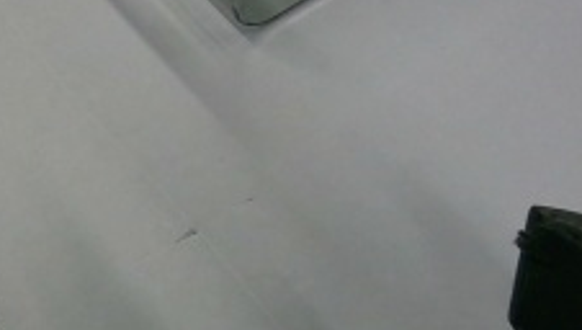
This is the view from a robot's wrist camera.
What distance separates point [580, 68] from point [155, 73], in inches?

Approximately 5 inches.

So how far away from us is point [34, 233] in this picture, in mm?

Approximately 137 millimetres.

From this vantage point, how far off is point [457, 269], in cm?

Approximately 15 centimetres.

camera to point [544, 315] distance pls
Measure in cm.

Approximately 9 centimetres.

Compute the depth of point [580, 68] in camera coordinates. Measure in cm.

Approximately 18 centimetres.

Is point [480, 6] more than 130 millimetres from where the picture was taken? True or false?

True.

